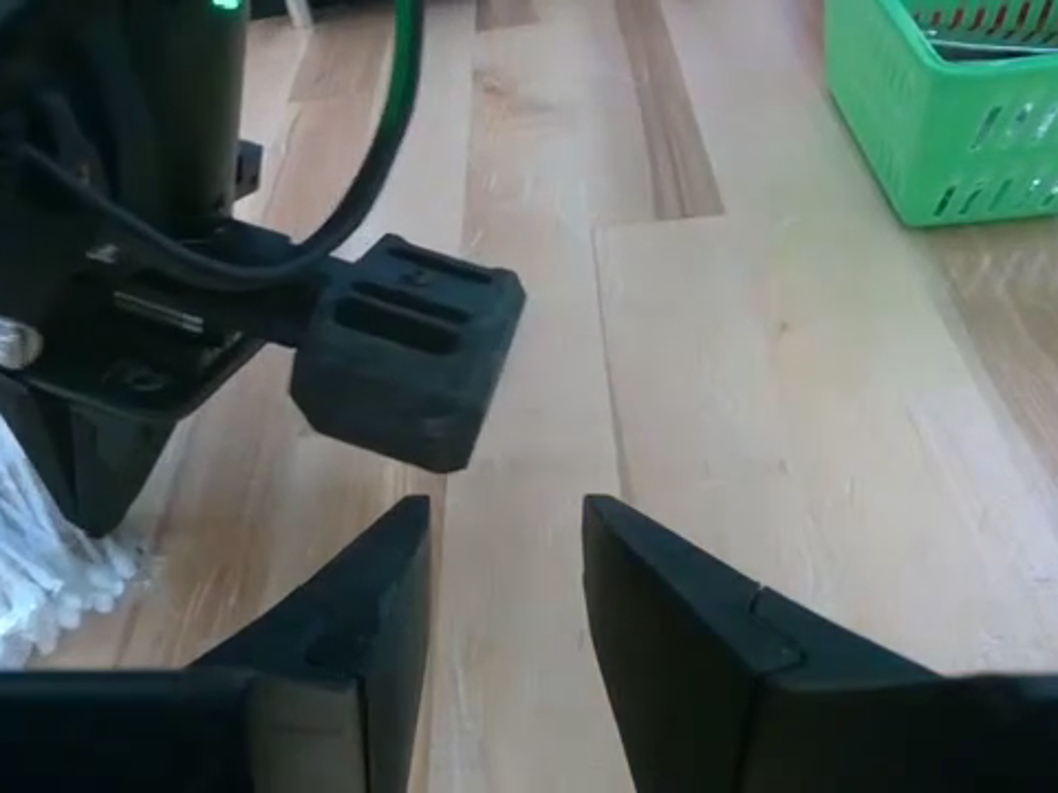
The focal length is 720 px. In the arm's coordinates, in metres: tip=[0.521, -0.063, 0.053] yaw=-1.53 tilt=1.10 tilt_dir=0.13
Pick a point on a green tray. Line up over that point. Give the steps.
Green tray: pixel (999, 139)
Going straight down, the gripper lands at: (550, 674)
Gap right in the image ≈ 0.129 m
Gap up in the image ≈ 0.112 m
Image right, in the arm's axes = (cos(yaw), sin(yaw)) = (cos(-1.53), sin(-1.53)) = (0.041, -0.999)
Image up, in the arm's axes = (-sin(yaw), cos(yaw)) = (0.999, 0.041)
Move = gap right × image right + gap up × image up = 0.129 × (0.041, -0.999) + 0.112 × (0.999, 0.041) = (0.117, -0.124) m
Goal = tip + move = (0.521, -0.063) + (0.117, -0.124) = (0.638, -0.187) m
Distance to move = √(0.117² + (-0.124)²) = 0.170 m
Lined up already (within 0.02 m)? 0.170 ≥ 0.02, so no
